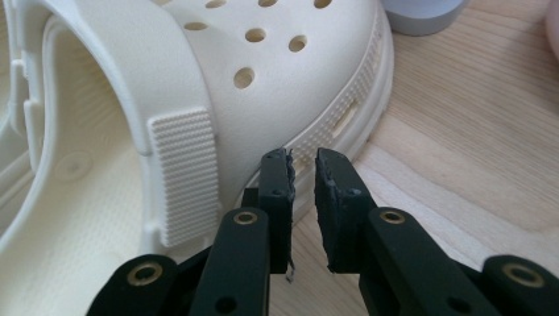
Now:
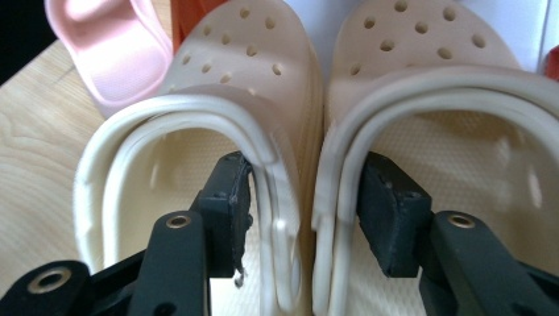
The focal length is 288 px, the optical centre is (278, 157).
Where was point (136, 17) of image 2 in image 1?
out of view
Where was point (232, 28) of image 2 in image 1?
out of view
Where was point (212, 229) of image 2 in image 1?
on the gripper
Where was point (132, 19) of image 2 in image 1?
out of view
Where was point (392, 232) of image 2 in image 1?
on the gripper
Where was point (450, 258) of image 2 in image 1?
on the gripper
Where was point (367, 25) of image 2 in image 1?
out of view
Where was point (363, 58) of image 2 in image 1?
out of view
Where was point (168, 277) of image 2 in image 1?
on the gripper
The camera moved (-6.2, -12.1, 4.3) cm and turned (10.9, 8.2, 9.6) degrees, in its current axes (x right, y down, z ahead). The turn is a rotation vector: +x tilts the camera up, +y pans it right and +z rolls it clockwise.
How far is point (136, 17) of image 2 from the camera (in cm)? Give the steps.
Same point in image 1: out of view, so can't triangulate
Estimated depth ≈ 29.4 cm
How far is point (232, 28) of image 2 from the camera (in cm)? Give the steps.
Same point in image 1: out of view, so can't triangulate
Estimated depth ≈ 16.5 cm
